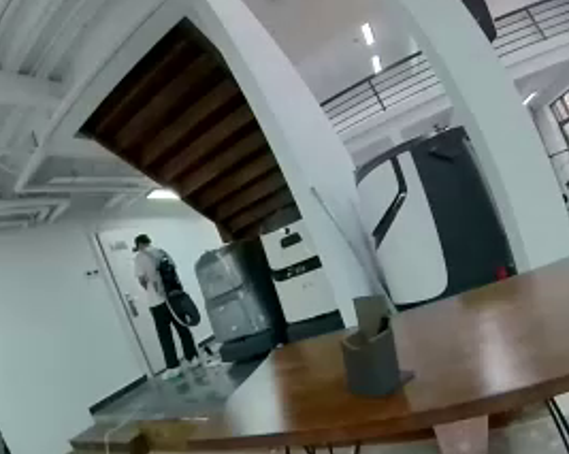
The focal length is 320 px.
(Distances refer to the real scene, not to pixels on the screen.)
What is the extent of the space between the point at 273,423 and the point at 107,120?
2.67 meters

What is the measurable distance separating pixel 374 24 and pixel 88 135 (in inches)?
259.76

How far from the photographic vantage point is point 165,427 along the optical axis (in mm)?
1819

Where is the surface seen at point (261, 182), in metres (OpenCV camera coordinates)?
(-0.229, -0.457, 3.354)

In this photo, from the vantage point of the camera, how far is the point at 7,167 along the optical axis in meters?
2.26

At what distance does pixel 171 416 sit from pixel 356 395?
1.88 m

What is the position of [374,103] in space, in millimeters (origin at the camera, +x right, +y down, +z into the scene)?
(1761, -2396, 6449)

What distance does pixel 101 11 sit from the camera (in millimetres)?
1714

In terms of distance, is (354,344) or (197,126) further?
(197,126)

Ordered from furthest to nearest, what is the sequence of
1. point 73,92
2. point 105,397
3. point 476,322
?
point 105,397 → point 73,92 → point 476,322

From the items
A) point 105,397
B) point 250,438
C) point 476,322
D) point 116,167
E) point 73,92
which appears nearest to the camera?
point 250,438

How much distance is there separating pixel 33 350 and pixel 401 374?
320.7 centimetres

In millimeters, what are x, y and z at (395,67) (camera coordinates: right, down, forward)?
(2233, -3151, 6425)

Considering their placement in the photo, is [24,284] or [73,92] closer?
[73,92]

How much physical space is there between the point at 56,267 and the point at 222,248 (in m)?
1.90

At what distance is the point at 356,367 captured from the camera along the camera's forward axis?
0.53 metres

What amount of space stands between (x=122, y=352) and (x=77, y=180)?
1.97 metres

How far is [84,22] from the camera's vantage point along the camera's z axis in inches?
66.98

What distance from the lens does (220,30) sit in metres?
1.79

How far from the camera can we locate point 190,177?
312.0cm

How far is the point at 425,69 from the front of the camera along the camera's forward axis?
6.19 metres

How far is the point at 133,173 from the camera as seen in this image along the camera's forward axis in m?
3.46

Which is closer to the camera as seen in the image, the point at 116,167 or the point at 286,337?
the point at 286,337
